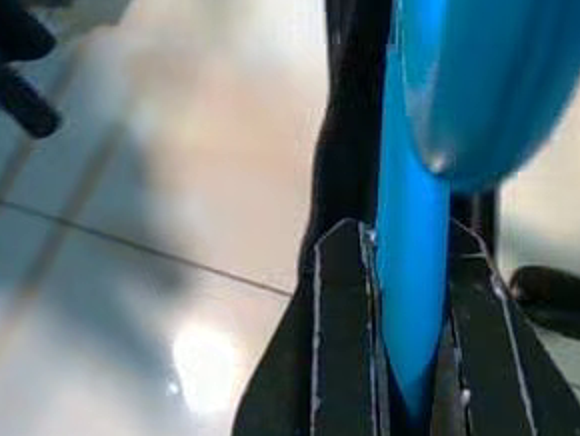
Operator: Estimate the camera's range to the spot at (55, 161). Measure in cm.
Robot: 104.2 cm
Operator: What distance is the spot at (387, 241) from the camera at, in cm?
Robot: 8.4 cm
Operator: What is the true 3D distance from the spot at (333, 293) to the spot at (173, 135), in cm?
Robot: 98.1 cm
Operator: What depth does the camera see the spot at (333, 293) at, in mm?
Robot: 83 mm
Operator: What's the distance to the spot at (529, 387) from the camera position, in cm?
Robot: 7.5 cm
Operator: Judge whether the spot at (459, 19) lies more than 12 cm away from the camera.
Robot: no
